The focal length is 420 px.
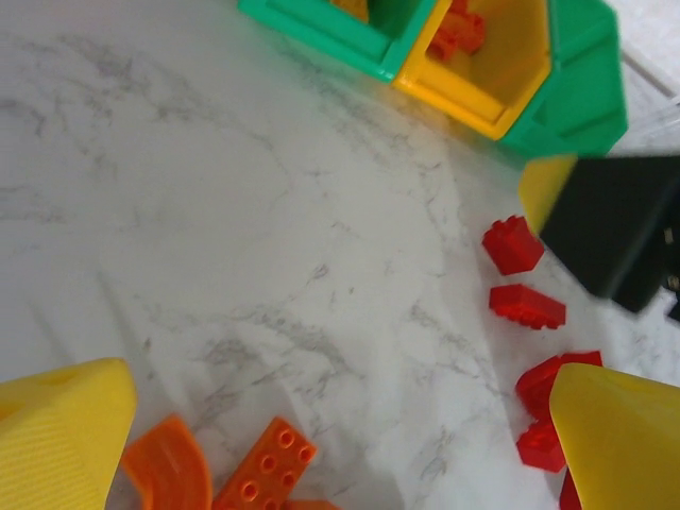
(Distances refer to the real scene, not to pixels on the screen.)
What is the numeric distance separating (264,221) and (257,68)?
11.1cm

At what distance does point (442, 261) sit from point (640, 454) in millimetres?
281

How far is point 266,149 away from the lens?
0.28m

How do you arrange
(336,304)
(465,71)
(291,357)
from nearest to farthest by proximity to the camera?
(291,357) → (336,304) → (465,71)

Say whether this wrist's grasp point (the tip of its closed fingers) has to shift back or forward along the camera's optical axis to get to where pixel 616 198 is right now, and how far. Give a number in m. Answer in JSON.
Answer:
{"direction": "forward", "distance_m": 0.055}

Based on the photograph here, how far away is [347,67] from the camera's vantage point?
334 mm

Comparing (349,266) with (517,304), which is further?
(517,304)

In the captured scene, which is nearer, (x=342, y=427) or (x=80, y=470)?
(x=80, y=470)

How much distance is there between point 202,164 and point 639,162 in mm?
223

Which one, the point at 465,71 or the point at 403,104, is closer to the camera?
the point at 403,104

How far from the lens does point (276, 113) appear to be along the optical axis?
292 mm

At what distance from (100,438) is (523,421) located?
361 mm

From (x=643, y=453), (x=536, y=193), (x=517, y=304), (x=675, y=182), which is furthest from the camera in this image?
(x=517, y=304)

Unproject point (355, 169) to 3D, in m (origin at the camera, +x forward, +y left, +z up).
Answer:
(0.318, -0.013, 0.064)

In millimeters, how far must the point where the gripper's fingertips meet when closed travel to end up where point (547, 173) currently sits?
131

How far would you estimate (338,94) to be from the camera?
32.4cm

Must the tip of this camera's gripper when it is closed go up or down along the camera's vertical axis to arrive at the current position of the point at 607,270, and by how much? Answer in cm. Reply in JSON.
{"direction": "up", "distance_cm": 2.3}

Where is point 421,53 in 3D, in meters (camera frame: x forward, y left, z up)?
(0.305, -0.061, 0.147)

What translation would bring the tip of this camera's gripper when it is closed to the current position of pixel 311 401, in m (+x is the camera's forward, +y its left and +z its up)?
(0.169, 0.018, -0.064)

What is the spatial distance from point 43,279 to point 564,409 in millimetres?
229

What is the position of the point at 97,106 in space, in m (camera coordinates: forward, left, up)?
(0.233, 0.137, 0.083)

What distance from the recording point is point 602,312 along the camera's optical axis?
455 mm

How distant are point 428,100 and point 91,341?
0.29 metres

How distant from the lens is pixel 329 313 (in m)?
0.28

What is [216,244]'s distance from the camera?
9.95 inches

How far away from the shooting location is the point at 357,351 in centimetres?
28.8

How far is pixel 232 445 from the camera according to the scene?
23.5 cm
